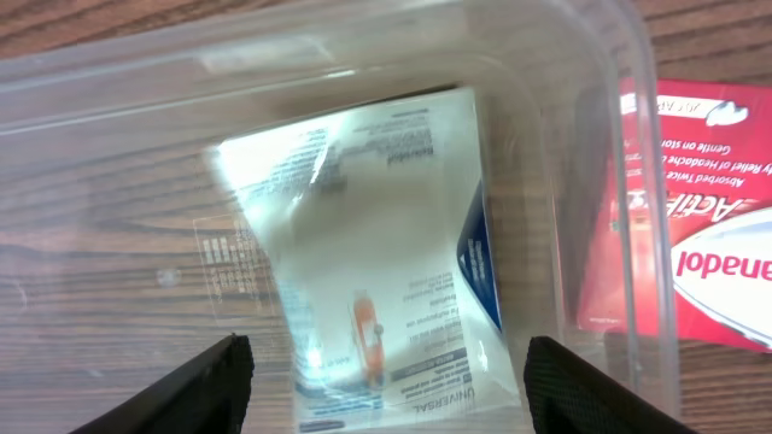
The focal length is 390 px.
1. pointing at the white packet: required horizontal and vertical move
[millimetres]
9 mm left and 30 mm up
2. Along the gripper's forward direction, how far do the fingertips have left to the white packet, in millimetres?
Approximately 43 mm
